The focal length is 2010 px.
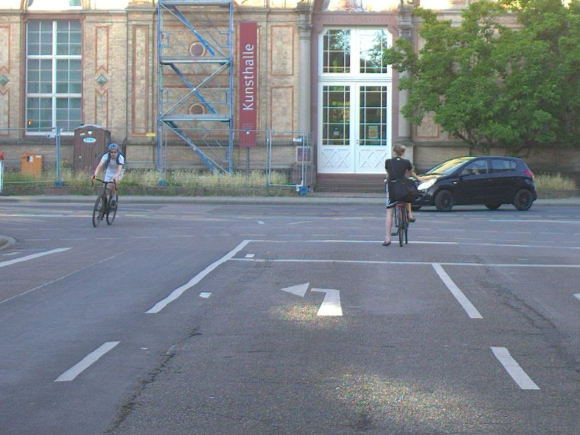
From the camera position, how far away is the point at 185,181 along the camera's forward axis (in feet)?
222

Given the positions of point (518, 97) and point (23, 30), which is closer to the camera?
point (518, 97)

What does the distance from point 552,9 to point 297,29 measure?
957cm

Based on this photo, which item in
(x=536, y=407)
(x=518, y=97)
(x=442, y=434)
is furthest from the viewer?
(x=518, y=97)

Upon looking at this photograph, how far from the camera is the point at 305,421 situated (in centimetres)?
1161

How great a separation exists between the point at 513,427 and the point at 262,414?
4.91ft

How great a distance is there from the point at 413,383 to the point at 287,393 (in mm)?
1137

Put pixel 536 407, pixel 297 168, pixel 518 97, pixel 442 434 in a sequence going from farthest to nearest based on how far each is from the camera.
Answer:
pixel 297 168 → pixel 518 97 → pixel 536 407 → pixel 442 434

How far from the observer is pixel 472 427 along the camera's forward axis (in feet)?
37.7

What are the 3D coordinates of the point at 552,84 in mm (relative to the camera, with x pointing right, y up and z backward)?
(8706, 4365, -66462)

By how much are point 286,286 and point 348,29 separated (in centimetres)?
4889

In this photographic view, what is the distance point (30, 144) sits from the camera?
73.4m

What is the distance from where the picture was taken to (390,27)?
71.9m

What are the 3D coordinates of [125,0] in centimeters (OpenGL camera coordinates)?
(-598, 783, -7294)

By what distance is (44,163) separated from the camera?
238 ft

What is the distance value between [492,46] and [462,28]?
118cm

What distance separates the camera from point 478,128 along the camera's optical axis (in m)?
71.5

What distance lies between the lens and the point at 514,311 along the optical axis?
20514 mm

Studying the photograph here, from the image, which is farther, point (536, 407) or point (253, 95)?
point (253, 95)

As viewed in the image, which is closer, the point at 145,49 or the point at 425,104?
the point at 425,104

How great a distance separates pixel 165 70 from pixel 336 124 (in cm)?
644

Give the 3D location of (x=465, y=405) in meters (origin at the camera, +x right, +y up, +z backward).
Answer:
(1.09, -1.16, -12.52)

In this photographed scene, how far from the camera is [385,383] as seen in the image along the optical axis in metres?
13.8
